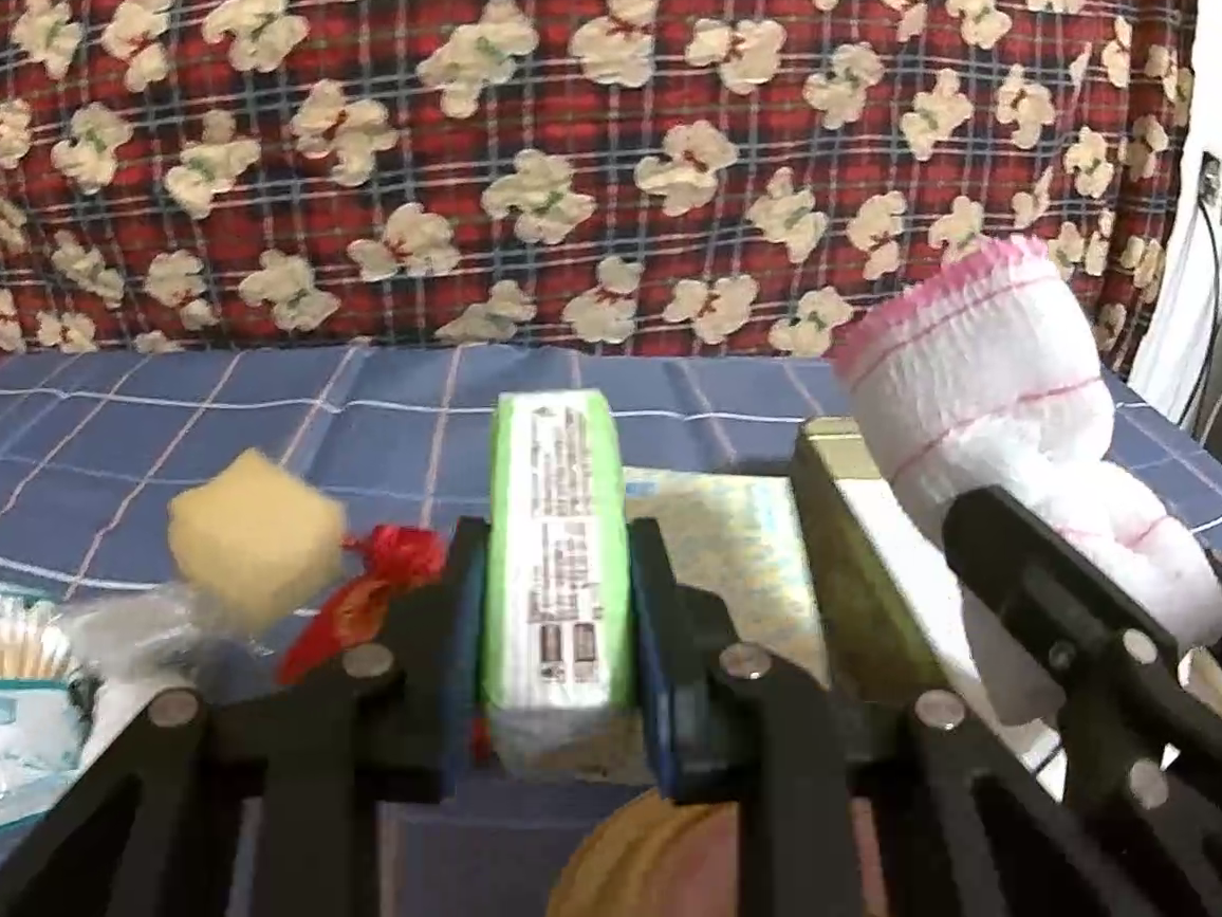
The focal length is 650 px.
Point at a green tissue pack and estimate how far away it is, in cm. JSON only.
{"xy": [557, 552], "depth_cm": 10.4}
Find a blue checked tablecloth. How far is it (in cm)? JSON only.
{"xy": [48, 415], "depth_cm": 37.1}
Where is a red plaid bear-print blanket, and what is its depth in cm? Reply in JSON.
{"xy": [470, 23], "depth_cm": 37.6}
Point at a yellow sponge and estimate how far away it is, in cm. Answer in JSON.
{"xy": [254, 531], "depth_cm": 23.8}
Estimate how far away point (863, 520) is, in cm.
24.3
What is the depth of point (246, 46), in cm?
35.8
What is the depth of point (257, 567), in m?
0.228
